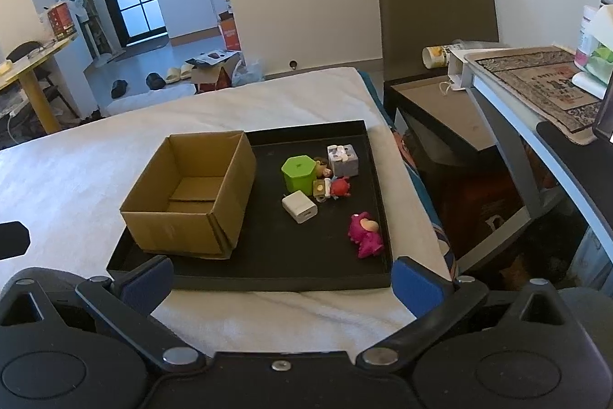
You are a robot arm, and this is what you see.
[INFO] depth of the green hexagonal box at pixel (298, 172): 524 millimetres.
[INFO] object width the pink toy at pixel (365, 234): 40 millimetres.
[INFO] the empty open cardboard box at pixel (190, 195)/the pink toy at pixel (365, 234) closer to camera: The pink toy.
[INFO] the green hexagonal box at pixel (298, 172) width estimate: 50 millimetres.
[INFO] the white block at pixel (299, 206) vs the grey desk at pixel (572, 176) closest: The grey desk.
[INFO] camera range to the grey cube at pixel (342, 158): 542 millimetres.
